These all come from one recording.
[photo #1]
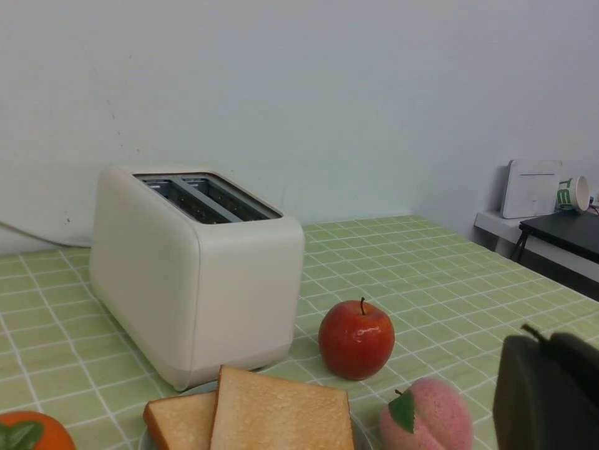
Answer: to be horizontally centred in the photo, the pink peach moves left.
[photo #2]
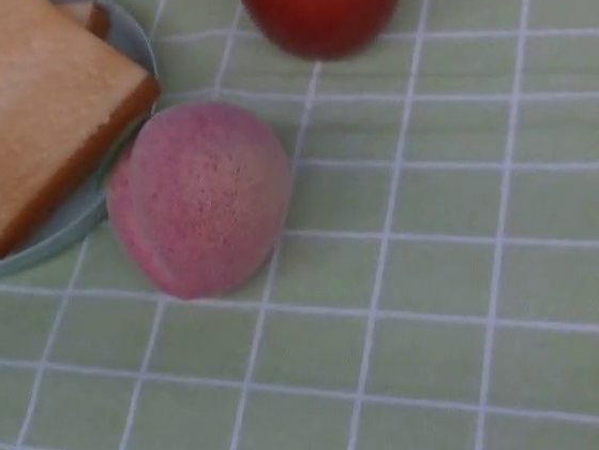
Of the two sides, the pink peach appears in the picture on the left.
